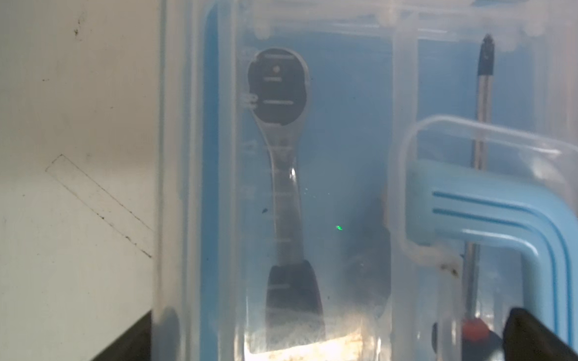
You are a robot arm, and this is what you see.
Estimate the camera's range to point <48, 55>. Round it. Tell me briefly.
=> The depth is 21 cm.
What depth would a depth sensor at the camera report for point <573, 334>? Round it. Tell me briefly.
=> Roughly 9 cm.
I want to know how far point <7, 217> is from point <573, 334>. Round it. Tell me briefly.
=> Close to 27 cm.
